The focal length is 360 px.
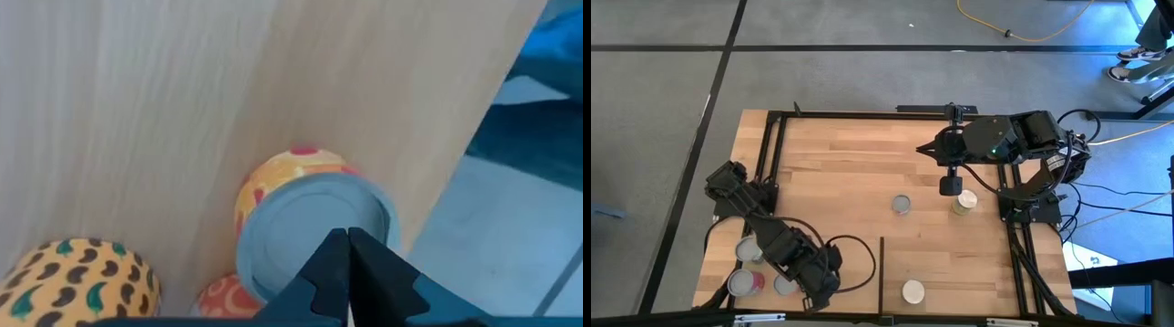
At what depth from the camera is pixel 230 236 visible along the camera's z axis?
0.169 metres

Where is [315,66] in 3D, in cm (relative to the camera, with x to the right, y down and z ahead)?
(1.0, -4.0, 15.0)

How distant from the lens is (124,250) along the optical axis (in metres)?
0.158

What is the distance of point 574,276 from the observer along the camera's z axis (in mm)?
1638

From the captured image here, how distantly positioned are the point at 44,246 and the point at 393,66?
0.165m

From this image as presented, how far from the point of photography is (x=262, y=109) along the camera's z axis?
0.152m

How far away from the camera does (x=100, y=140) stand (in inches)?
5.66

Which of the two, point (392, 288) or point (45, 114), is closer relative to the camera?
point (392, 288)

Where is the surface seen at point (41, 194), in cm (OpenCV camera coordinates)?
(-9.9, 1.2, 14.6)

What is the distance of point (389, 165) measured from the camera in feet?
0.566

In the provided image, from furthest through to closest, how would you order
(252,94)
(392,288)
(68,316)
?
(252,94), (68,316), (392,288)

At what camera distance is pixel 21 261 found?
14.9 centimetres

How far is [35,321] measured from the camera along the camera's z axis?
0.374ft

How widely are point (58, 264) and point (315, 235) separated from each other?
9.9 cm

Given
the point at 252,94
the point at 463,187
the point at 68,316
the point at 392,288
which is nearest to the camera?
the point at 392,288

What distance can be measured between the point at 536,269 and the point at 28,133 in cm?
195.4

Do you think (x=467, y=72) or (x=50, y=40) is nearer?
(x=50, y=40)

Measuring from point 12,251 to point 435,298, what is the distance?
16.7 cm

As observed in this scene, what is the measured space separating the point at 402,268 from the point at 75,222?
137 millimetres

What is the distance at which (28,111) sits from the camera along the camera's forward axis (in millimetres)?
135

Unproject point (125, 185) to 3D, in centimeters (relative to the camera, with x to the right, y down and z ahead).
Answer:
(-6.8, 0.9, 15.1)

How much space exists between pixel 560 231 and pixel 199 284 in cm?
184.6

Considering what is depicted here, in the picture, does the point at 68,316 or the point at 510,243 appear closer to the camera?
the point at 68,316
